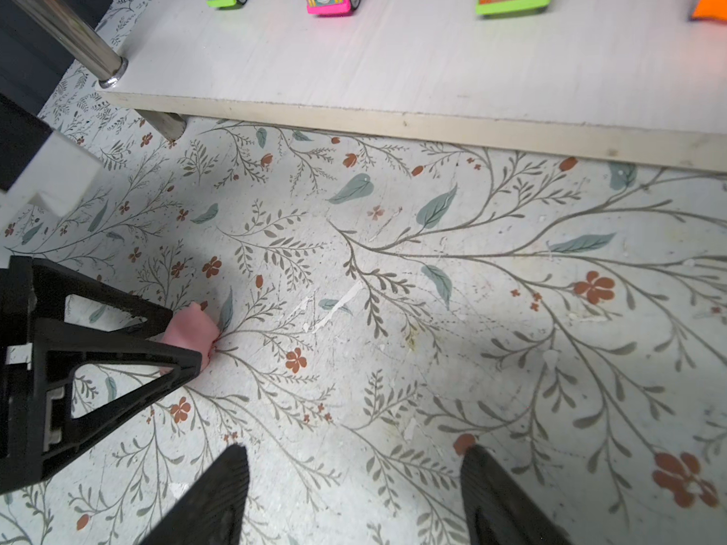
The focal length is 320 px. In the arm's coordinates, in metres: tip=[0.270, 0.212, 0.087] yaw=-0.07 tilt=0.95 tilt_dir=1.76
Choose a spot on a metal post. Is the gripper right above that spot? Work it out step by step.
Metal post: at (65, 19)
Going straight down, the gripper lands at: (405, 452)
Error right in the image ~ -0.204 m
Error up in the image ~ 0.266 m
Image right, in the arm's axes = (cos(yaw), sin(yaw)) = (cos(-0.07), sin(-0.07)) = (0.998, -0.070)
Image up, in the arm's axes = (-sin(yaw), cos(yaw)) = (0.070, 0.998)
Move = error right * image right + error up * image up = -0.204 * (0.998, -0.070) + 0.266 * (0.070, 0.998) = (-0.185, 0.280) m
Target = tip + move = (0.270, 0.212) + (-0.185, 0.280) = (0.085, 0.492) m
Length of the move = sqrt((-0.185)**2 + 0.280**2) = 0.336 m
Lined up (within 0.02 m)? 0.336 >= 0.02, so no
